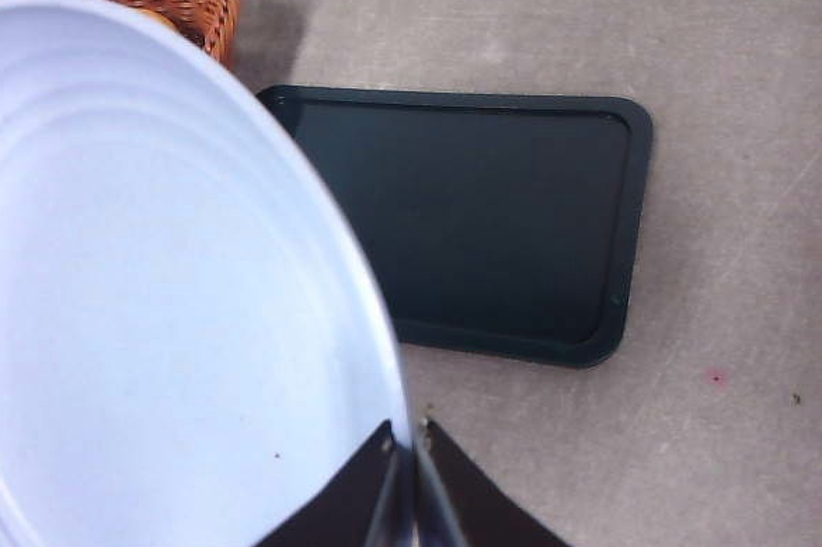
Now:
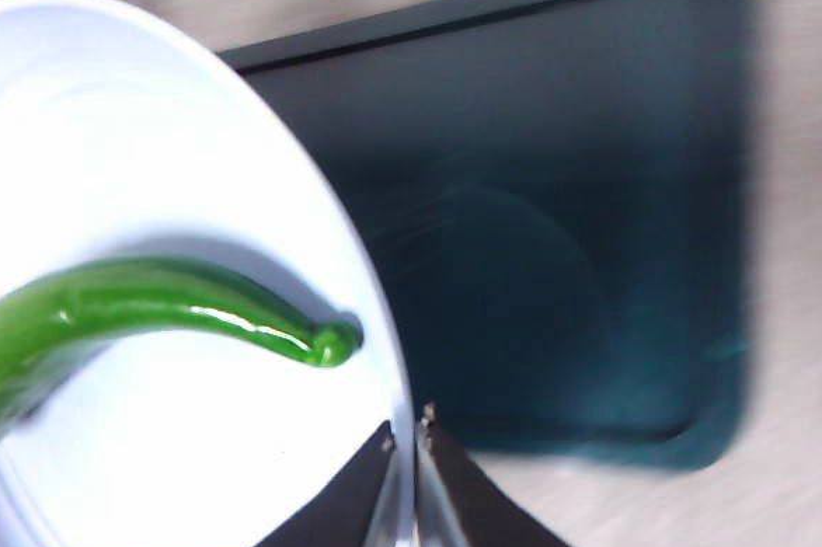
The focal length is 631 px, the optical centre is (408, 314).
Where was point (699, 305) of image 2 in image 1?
[608, 272]
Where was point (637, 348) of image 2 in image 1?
[570, 291]
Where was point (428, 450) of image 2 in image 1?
on the gripper
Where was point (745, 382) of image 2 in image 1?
[626, 315]
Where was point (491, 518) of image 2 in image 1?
on the gripper
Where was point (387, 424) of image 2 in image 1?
on the gripper
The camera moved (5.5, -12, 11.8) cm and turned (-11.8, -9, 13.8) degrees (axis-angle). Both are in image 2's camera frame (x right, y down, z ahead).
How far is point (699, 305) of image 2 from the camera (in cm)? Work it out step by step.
Same point in image 1: (608, 272)
Lens distortion: small
Corrected for the turn = (608, 272) rotated by (11.8, 9, -13.8) degrees = (701, 66)
Disparity in y = 66 − 305 = -239 px
Pixels from centre = 66 − 314 = -248 px
Depth = (focal length × move down − pixels from centre × move ahead) ÷ disparity = (631 × (-12) − (-248) × 11.8) ÷ (-239) = (-7572 − (-2926.4)) ÷ (-239) = -4645.6 ÷ (-239) = 19.4 cm
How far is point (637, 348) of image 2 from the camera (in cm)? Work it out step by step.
Same point in image 1: (570, 291)
Lens distortion: small
Corrected for the turn = (570, 291) rotated by (11.8, 9, -13.8) degrees = (661, 99)
Disparity in y = 99 − 348 = -249 px
Pixels from centre = 99 − 314 = -215 px
Depth = (focal length × move down − pixels from centre × move ahead) ÷ disparity = (631 × (-12) − (-215) × 11.8) ÷ (-249) = (-7572 − (-2537)) ÷ (-249) = -5035 ÷ (-249) = 20.2 cm
